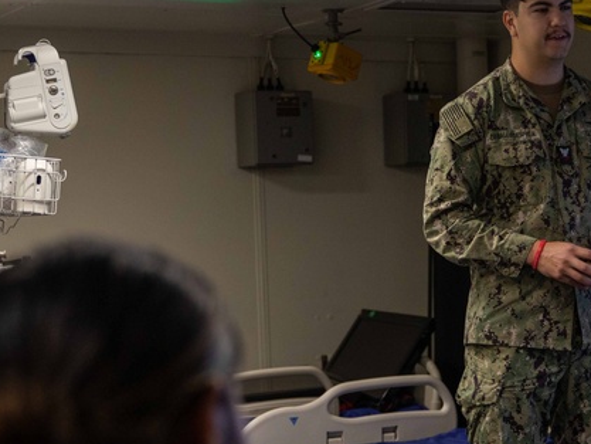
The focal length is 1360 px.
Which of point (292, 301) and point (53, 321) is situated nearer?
point (53, 321)

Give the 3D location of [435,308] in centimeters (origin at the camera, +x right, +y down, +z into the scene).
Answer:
(76, 47, 735)

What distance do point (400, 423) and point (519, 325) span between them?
2.05 m

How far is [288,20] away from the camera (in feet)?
23.8

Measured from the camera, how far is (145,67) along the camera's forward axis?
7770mm

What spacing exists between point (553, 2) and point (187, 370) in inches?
113

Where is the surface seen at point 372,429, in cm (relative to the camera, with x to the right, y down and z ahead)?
(31, 84, 547)

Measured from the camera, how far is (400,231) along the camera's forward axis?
837 cm

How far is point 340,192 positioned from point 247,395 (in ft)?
4.87

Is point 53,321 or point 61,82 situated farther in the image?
point 61,82

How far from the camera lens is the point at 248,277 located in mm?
7981

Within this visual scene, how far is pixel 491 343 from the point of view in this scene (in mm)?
3623

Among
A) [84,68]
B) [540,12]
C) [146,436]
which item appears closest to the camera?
[146,436]

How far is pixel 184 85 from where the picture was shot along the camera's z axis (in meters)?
7.87

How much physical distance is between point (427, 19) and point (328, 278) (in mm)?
1721

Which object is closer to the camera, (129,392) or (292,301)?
(129,392)

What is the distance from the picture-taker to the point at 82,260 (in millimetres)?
924

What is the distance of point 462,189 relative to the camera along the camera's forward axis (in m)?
3.63

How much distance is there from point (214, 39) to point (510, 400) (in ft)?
15.4

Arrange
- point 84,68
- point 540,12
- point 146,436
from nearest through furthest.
point 146,436, point 540,12, point 84,68

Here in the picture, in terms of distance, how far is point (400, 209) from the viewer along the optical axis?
329 inches

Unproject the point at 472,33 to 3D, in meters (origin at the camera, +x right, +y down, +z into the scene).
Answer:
(1.04, -1.10, 7.96)

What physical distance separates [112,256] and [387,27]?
22.7 feet
